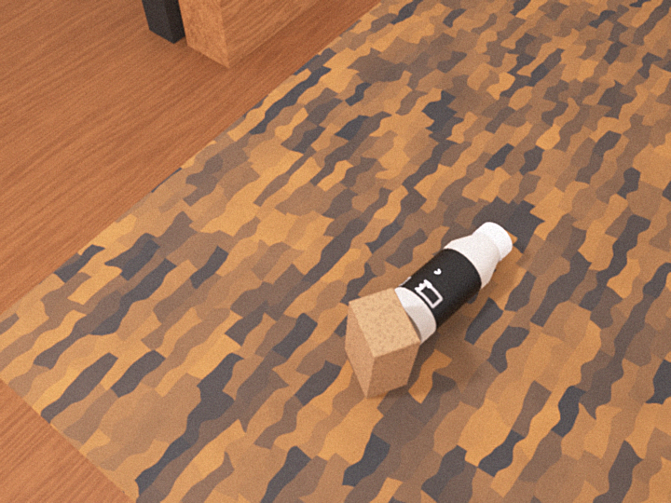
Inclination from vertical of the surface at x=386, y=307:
90 degrees
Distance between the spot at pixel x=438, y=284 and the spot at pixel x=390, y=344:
0.080 m
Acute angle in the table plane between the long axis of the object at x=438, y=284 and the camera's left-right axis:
43 degrees
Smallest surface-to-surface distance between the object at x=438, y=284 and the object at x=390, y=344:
0.007 m
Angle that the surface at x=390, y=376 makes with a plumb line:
0 degrees
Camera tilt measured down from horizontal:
56 degrees
